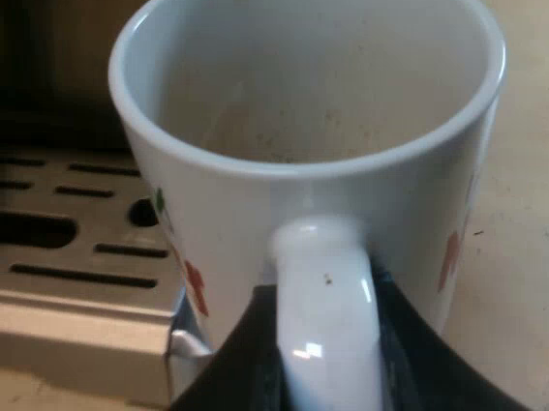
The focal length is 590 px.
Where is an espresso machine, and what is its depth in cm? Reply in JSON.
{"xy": [93, 302], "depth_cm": 25.0}
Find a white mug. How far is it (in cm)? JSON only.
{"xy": [304, 96], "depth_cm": 17.4}
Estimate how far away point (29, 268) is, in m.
0.264
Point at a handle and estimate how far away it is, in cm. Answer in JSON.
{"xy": [327, 318], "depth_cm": 9.0}
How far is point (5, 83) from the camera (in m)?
0.306
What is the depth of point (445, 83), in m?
0.148
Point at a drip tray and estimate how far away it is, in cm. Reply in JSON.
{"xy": [98, 321], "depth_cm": 24.4}
